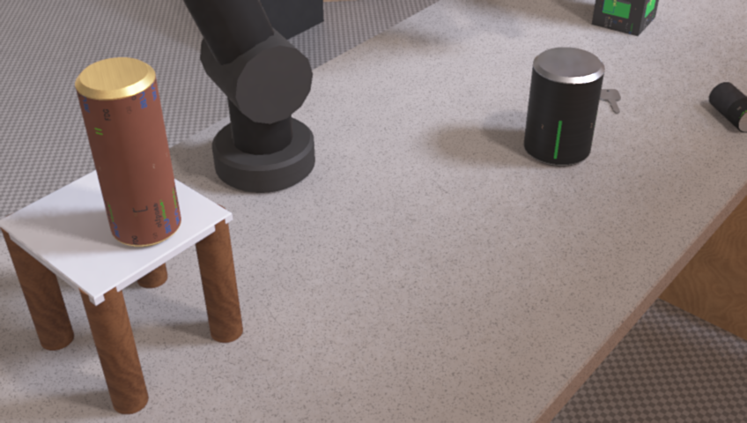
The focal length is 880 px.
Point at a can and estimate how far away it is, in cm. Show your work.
Location: (129, 150)
Edges: (109, 58), (155, 244)
Apparent size = √((155 − 109)² + (244 − 58)²) = 192 px
Physical size ≈ 14.0 cm
Distance = focal length × physical size / apparent size = 880 × 14.0 / 192 = 64.2 cm
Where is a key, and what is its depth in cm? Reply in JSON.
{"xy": [611, 98], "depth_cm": 106.8}
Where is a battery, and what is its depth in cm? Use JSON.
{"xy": [730, 104], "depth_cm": 101.2}
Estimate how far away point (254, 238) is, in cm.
87.0
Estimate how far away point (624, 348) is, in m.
1.754
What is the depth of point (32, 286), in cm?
70.9
